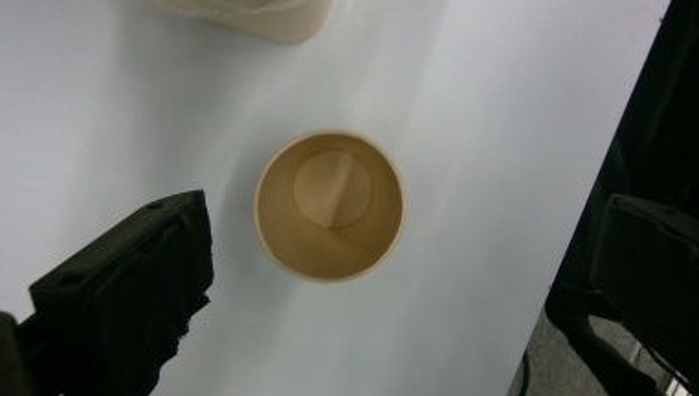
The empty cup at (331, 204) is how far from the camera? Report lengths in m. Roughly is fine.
0.27 m or so.
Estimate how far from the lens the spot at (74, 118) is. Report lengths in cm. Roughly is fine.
Looks like 26 cm.
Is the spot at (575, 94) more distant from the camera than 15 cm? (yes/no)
yes
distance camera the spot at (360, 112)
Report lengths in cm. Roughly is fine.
About 26 cm from the camera.
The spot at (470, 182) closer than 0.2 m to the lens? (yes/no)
no
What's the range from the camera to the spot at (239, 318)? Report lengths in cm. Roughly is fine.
28 cm or so.
